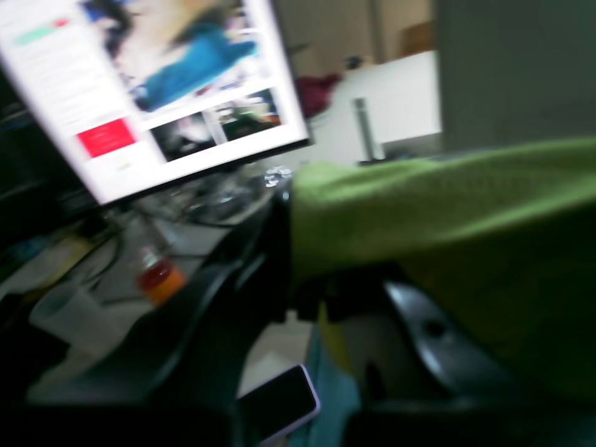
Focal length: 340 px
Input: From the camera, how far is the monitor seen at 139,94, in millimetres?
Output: 499
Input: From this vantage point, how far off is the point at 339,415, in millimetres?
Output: 395
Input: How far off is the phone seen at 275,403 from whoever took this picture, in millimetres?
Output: 426
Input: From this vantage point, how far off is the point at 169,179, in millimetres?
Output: 566
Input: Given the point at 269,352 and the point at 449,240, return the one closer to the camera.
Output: point at 449,240
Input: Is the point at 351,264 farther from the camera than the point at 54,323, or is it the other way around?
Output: point at 54,323
